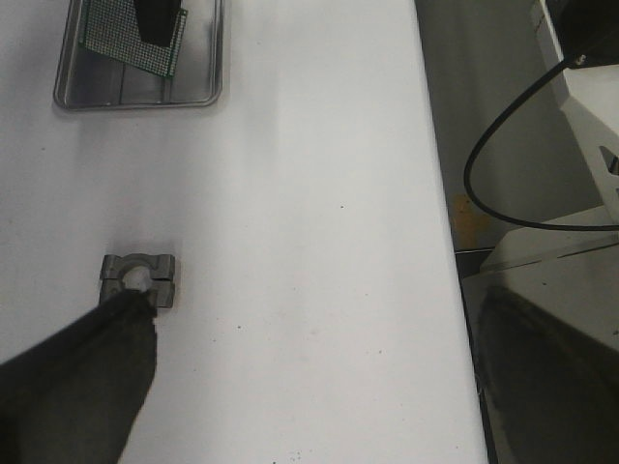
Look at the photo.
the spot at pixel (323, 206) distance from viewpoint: 0.380 m
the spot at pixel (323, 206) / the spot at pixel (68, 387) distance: 0.312 m
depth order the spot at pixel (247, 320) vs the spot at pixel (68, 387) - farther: The spot at pixel (247, 320)
